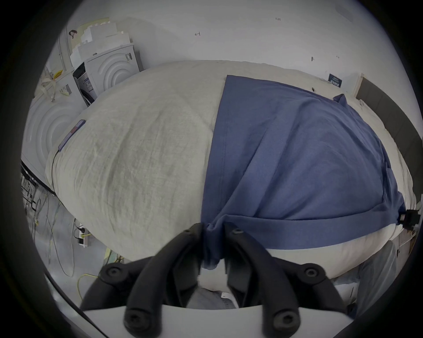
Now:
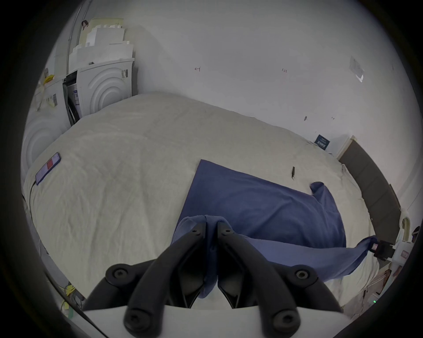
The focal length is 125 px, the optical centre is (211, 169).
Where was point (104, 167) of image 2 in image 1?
[135, 99]
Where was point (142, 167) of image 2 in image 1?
[174, 87]
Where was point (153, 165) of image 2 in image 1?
[184, 84]
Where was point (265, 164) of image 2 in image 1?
[285, 81]
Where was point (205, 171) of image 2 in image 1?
[234, 79]
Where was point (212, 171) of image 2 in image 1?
[240, 80]
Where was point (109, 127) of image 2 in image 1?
[130, 85]
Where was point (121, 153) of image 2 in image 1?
[150, 88]
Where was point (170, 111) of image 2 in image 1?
[184, 65]
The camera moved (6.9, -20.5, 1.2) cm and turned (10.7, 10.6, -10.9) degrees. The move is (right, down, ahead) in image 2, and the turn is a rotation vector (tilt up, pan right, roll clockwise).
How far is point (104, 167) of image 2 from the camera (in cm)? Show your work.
In image 1: (135, 99)
Lens distortion: too large to triangulate
Depth ≈ 28.6 cm
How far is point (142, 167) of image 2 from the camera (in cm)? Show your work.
In image 1: (174, 87)
Lens distortion: too large to triangulate
Depth ≈ 32.4 cm
